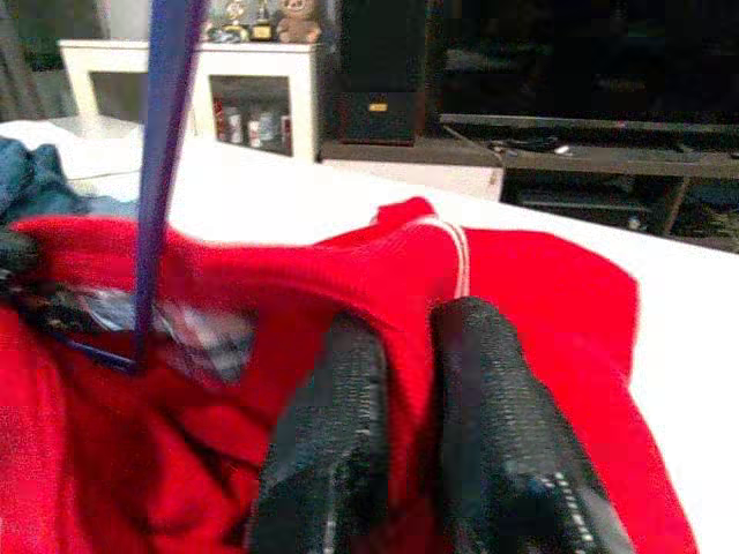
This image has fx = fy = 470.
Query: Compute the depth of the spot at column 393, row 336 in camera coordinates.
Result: 3 in.
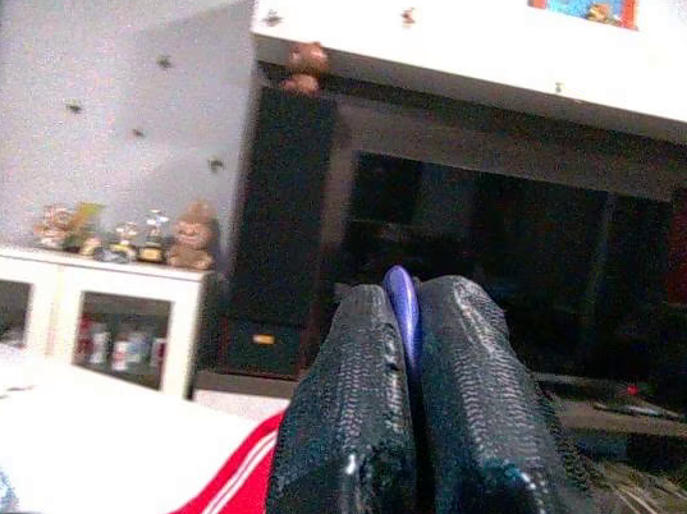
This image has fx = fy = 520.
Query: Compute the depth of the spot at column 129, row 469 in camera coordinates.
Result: 25 in.
